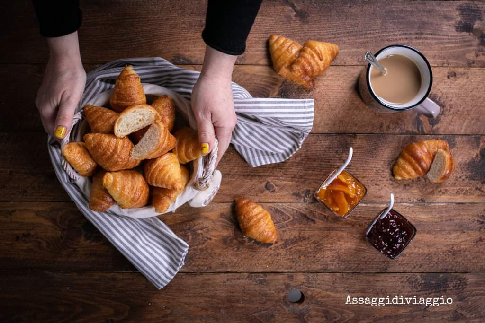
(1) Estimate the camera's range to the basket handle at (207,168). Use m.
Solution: 0.621
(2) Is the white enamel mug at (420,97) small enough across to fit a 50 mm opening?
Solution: No
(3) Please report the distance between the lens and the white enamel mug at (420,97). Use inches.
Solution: 29.4
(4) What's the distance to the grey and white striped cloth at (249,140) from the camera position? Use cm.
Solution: 75.3
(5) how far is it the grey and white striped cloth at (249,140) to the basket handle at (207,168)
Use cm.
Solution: 14.5
